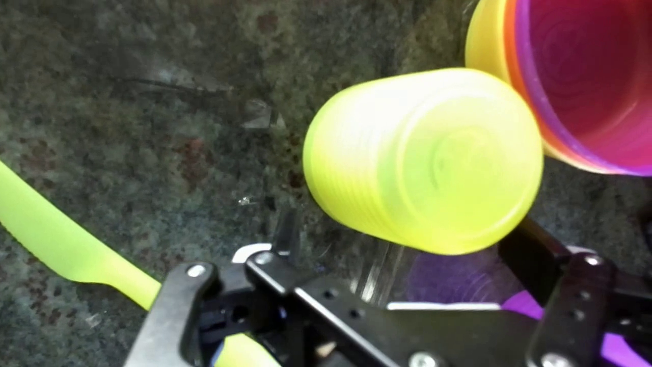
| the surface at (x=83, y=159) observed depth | 6.5 in. |
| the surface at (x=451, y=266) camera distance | 8.1 in. |
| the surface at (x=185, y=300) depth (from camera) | 3.7 in. |
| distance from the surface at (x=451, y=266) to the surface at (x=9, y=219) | 8.3 in. |
